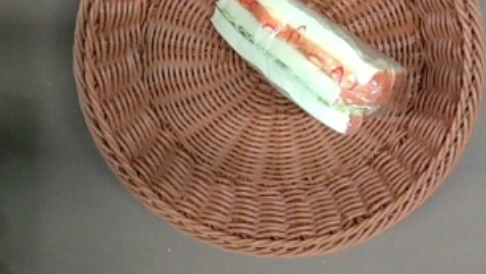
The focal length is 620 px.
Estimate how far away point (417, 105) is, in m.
0.480
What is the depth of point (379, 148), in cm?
49.3
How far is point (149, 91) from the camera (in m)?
0.487
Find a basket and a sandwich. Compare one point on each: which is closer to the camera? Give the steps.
Basket: pixel (114, 49), depth ≈ 45.7 cm
Sandwich: pixel (304, 48), depth ≈ 38.8 cm
Depths: 38.8 < 45.7
Answer: sandwich
